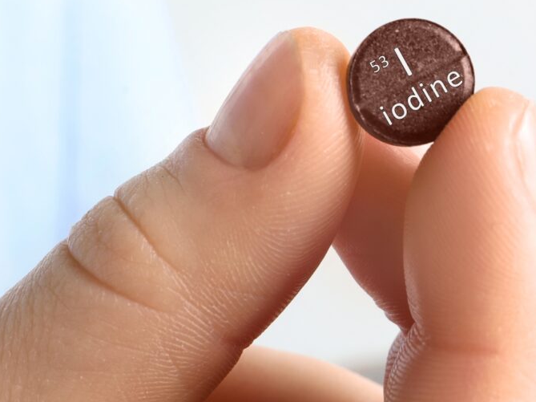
how far away is the round pill at (x=409, y=81) from the camera in this shot
[centimeters]
Answer:
12.3 cm
For this image, determine the depth of pixel (x=390, y=170). [centimeters]
Answer:
13.4 cm
Give the depth of pixel (x=517, y=123) relative to the camera. [centimeters]
Answer:
11.6 cm
What depth would a depth sensor at the camera report for pixel (x=473, y=232) (centimeters)?
Answer:
11.1 cm
